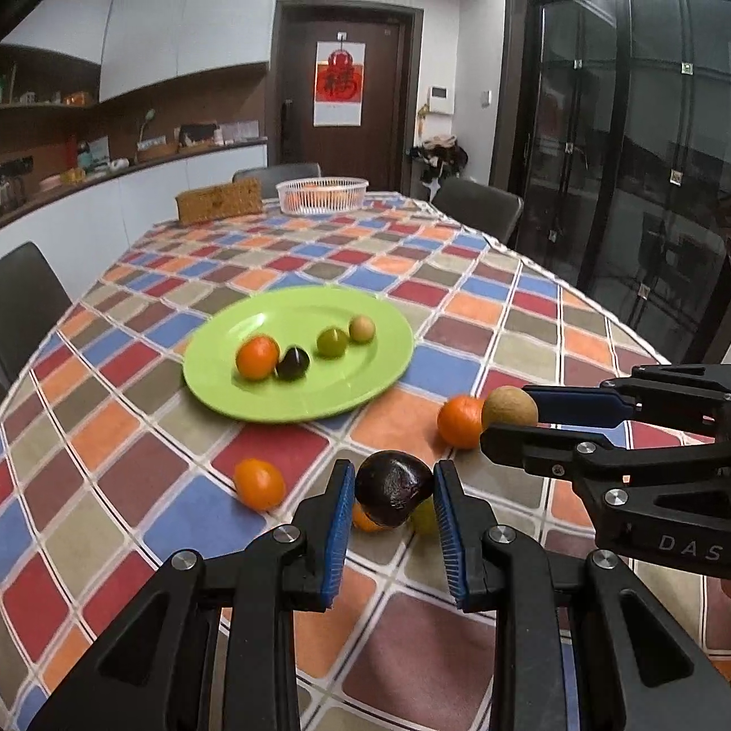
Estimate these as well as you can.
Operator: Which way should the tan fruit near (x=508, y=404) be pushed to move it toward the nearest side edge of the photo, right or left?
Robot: right
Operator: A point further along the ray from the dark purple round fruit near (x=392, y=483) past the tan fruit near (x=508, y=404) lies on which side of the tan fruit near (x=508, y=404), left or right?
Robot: right
